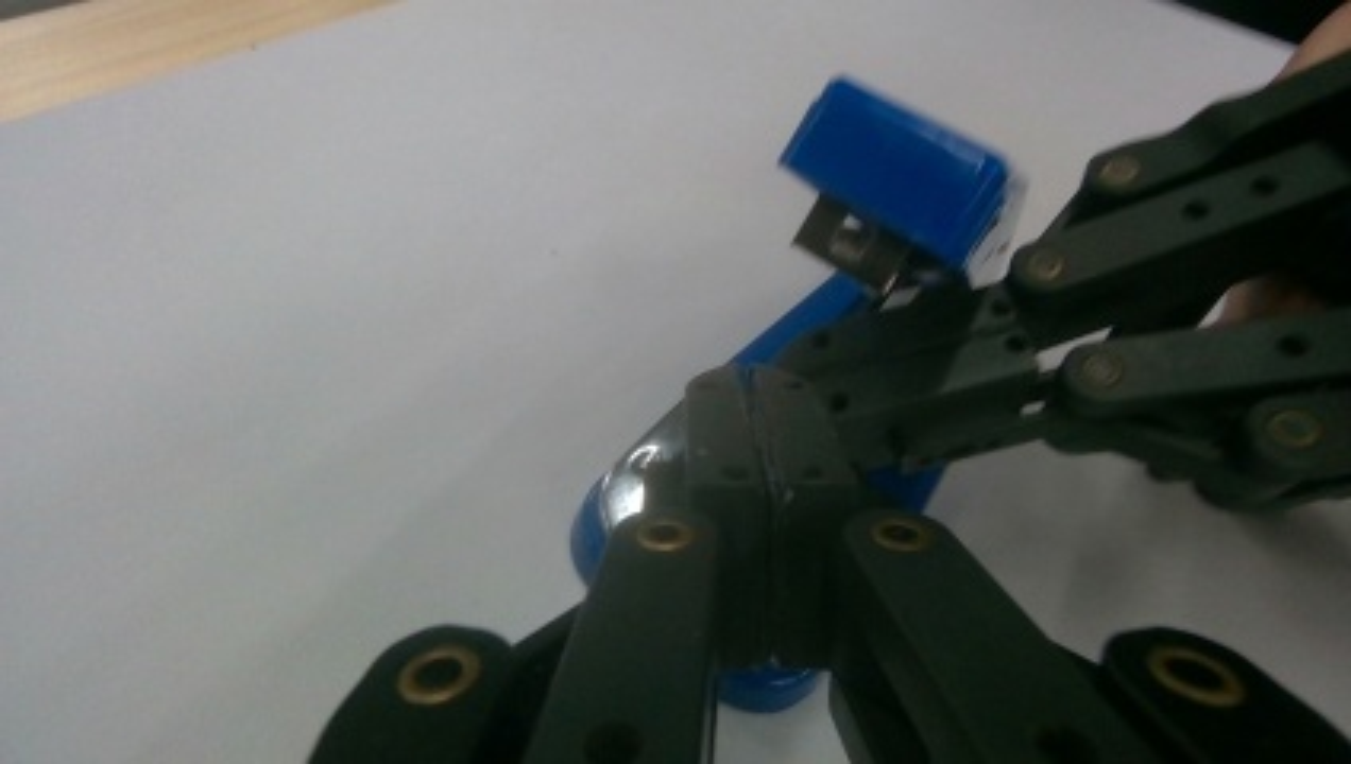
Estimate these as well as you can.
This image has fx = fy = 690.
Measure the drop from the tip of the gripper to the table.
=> 4.3 cm.
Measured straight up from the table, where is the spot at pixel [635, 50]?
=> 0.0 cm.
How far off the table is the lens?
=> 13.6 cm.
